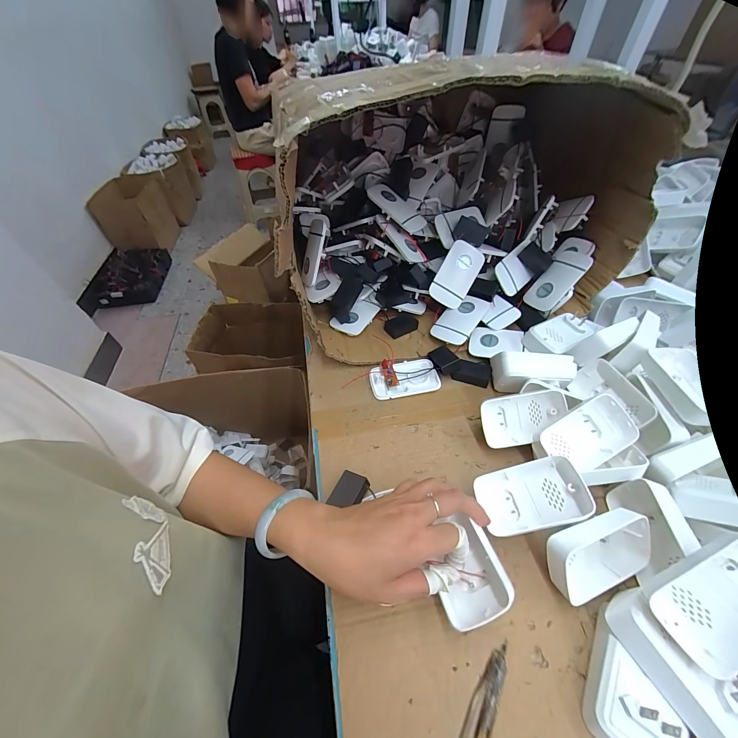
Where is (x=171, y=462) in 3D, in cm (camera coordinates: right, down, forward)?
(-19.0, 8.9, 29.8)

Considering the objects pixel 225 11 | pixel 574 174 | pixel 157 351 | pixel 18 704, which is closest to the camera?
pixel 18 704

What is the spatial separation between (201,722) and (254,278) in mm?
1411

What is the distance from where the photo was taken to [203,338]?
1186 millimetres

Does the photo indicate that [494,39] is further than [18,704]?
Yes

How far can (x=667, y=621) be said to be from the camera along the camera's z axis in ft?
0.784

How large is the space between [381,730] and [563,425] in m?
0.321

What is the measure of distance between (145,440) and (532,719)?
15.18 inches

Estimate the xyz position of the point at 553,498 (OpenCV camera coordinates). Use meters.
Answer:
(0.182, 0.127, 0.307)

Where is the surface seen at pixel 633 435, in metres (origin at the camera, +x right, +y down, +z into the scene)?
(0.279, 0.070, 0.329)

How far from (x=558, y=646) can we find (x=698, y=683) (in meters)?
0.085

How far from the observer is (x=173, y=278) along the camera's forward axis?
1.954 meters

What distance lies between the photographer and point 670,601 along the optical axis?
244mm

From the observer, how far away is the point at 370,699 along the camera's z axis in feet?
0.805

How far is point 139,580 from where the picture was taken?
19.7 cm

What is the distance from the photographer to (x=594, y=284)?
1.630ft

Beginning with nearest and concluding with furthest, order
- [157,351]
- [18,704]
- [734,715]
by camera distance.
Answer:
1. [18,704]
2. [734,715]
3. [157,351]

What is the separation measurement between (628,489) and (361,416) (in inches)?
11.93

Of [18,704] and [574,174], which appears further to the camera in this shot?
[574,174]

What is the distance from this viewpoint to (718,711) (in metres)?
0.209

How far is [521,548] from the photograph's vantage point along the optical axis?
1.011 feet

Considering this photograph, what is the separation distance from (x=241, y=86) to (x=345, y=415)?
7.591 ft

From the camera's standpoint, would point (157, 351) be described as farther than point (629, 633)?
Yes
